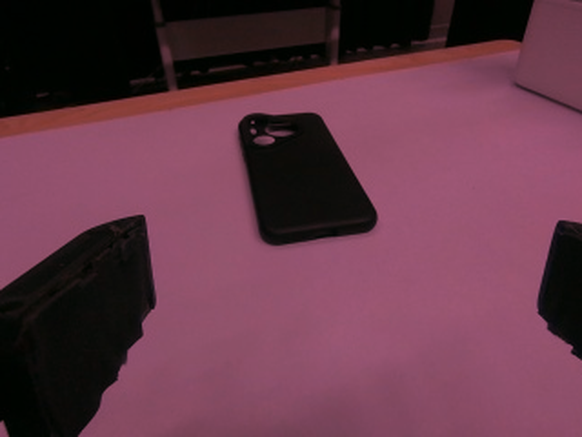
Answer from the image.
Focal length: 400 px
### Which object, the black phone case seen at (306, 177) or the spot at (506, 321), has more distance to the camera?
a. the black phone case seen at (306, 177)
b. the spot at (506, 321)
a. the black phone case seen at (306, 177)

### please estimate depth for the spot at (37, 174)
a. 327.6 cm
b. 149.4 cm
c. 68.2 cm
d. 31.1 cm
d. 31.1 cm

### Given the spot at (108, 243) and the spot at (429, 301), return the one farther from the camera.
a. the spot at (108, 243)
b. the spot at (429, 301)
b. the spot at (429, 301)

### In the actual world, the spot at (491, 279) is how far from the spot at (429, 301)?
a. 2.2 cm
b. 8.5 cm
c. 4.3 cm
c. 4.3 cm

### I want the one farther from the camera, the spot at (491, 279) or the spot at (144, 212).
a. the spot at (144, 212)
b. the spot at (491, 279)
a. the spot at (144, 212)

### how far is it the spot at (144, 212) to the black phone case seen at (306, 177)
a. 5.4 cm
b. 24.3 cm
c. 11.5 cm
c. 11.5 cm

